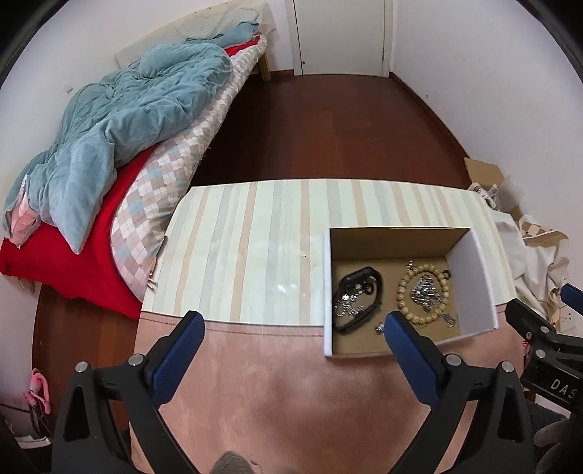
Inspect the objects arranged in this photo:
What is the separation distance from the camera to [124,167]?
360mm

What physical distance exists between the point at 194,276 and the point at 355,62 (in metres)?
2.303

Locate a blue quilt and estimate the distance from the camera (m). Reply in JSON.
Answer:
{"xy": [120, 120], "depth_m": 0.288}

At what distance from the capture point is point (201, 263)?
292mm

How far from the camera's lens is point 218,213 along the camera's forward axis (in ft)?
1.091

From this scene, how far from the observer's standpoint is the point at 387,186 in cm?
32.6

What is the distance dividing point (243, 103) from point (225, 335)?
1.735 meters

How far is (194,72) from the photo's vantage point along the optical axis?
52.8cm

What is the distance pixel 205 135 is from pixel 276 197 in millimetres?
356

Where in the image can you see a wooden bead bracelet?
(425, 297)

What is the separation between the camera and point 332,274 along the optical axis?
0.265 meters

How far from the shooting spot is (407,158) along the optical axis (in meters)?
0.987

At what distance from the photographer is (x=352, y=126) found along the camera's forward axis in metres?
1.144

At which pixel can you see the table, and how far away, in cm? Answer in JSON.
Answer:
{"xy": [248, 252], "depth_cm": 29.4}

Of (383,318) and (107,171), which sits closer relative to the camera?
(383,318)

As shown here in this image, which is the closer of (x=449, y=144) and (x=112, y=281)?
(x=112, y=281)

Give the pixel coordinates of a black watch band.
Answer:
(359, 305)

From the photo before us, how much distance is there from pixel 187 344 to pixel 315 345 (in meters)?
0.172

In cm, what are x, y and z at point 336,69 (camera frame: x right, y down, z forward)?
(41.3, -171.1, 162.2)

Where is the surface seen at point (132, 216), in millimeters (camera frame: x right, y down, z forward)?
(-292, -57, 327)

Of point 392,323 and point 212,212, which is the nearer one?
point 392,323

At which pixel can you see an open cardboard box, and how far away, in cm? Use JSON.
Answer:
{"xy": [477, 270], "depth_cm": 18.5}
